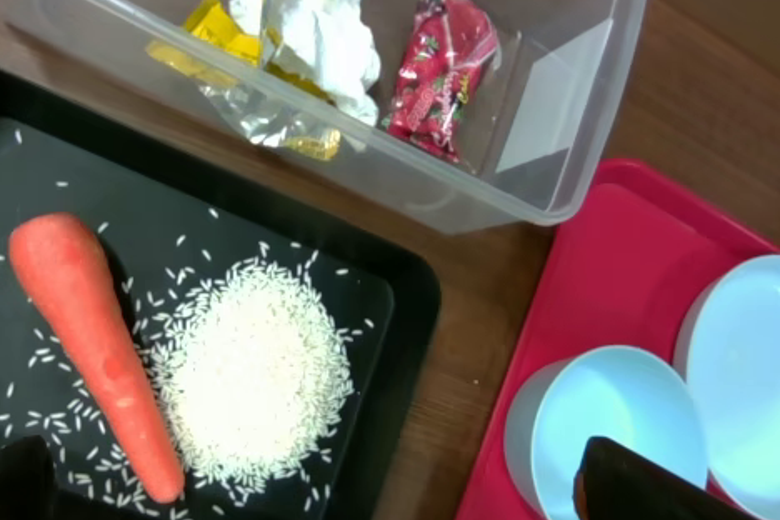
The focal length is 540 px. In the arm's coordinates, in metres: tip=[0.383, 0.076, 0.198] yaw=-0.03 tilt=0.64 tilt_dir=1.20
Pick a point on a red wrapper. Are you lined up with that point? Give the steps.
Red wrapper: pixel (450, 49)
Where the gripper would land if lowered vertically: (224, 386)
Gap right in the picture ≈ 0.122 m
Gap up in the picture ≈ 0.198 m
Picture right, in the arm's axes = (cos(yaw), sin(yaw)) = (cos(-0.03), sin(-0.03)) = (1.000, -0.030)
Picture up, in the arm's axes = (-sin(yaw), cos(yaw)) = (0.030, 1.000)
Move = gap right × picture right + gap up × picture up = 0.122 × (1.000, -0.030) + 0.198 × (0.030, 1.000) = (0.128, 0.194) m
Goal = tip + move = (0.383, 0.076) + (0.128, 0.194) = (0.511, 0.270) m
Distance to move = √(0.128² + 0.194²) = 0.232 m
Lined up (within 0.02 m)? 0.232 ≥ 0.02, so no
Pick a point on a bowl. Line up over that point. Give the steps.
Bowl: pixel (610, 394)
Where the gripper would land if lowered vertically: (224, 386)
Gap right in the picture ≈ 0.244 m
Gap up in the picture ≈ -0.006 m
Picture right, in the arm's axes = (cos(yaw), sin(yaw)) = (cos(-0.03), sin(-0.03)) = (1.000, -0.030)
Picture up, in the arm's axes = (-sin(yaw), cos(yaw)) = (0.030, 1.000)
Move = gap right × picture right + gap up × picture up = 0.244 × (1.000, -0.030) + (-0.006) × (0.030, 1.000) = (0.244, -0.013) m
Goal = tip + move = (0.383, 0.076) + (0.244, -0.013) = (0.627, 0.063) m
Distance to move = √(0.244² + (-0.013)²) = 0.244 m
Already lined up (within 0.02 m)? 0.244 ≥ 0.02, so no
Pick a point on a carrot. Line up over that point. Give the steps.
Carrot: pixel (55, 247)
Where the gripper would land if lowered vertically: (224, 386)
Gap right in the picture ≈ -0.082 m
Gap up in the picture ≈ 0.065 m
Picture right, in the arm's axes = (cos(yaw), sin(yaw)) = (cos(-0.03), sin(-0.03)) = (1.000, -0.030)
Picture up, in the arm's axes = (-sin(yaw), cos(yaw)) = (0.030, 1.000)
Move = gap right × picture right + gap up × picture up = -0.082 × (1.000, -0.030) + 0.065 × (0.030, 1.000) = (-0.080, 0.067) m
Goal = tip + move = (0.383, 0.076) + (-0.080, 0.067) = (0.303, 0.143) m
Distance to move = √((-0.080)² + 0.067²) = 0.104 m
Already lined up (within 0.02 m)? 0.104 ≥ 0.02, so no
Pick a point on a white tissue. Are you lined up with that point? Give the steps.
White tissue: pixel (325, 52)
Where the gripper would land if lowered vertically: (224, 386)
Gap right in the picture ≈ 0.043 m
Gap up in the picture ≈ 0.176 m
Picture right, in the arm's axes = (cos(yaw), sin(yaw)) = (cos(-0.03), sin(-0.03)) = (1.000, -0.030)
Picture up, in the arm's axes = (-sin(yaw), cos(yaw)) = (0.030, 1.000)
Move = gap right × picture right + gap up × picture up = 0.043 × (1.000, -0.030) + 0.176 × (0.030, 1.000) = (0.048, 0.175) m
Goal = tip + move = (0.383, 0.076) + (0.048, 0.175) = (0.431, 0.251) m
Distance to move = √(0.048² + 0.175²) = 0.181 m
Lined up (within 0.02 m)? 0.181 ≥ 0.02, so no
